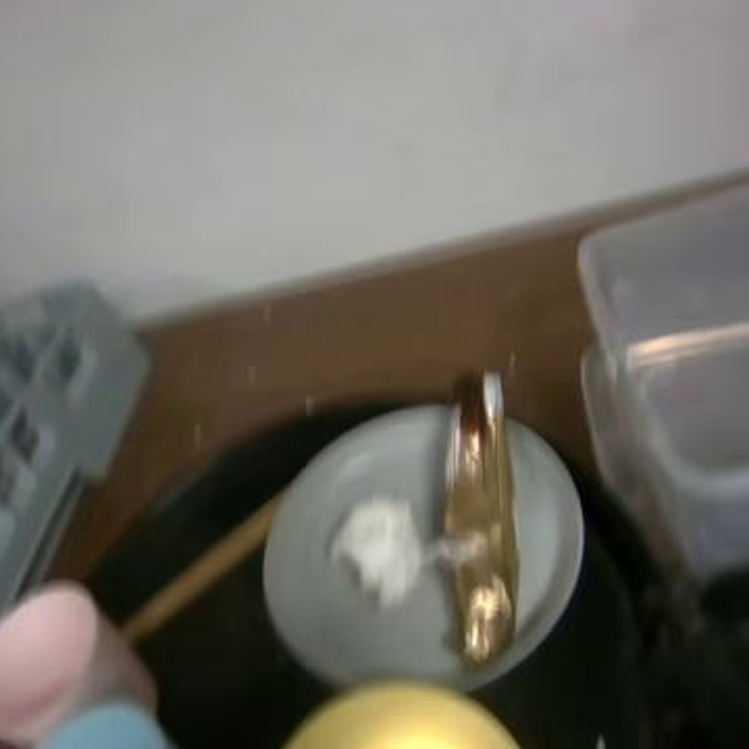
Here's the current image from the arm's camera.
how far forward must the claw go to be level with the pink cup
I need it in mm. 188 mm
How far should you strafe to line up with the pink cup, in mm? Left 127 mm
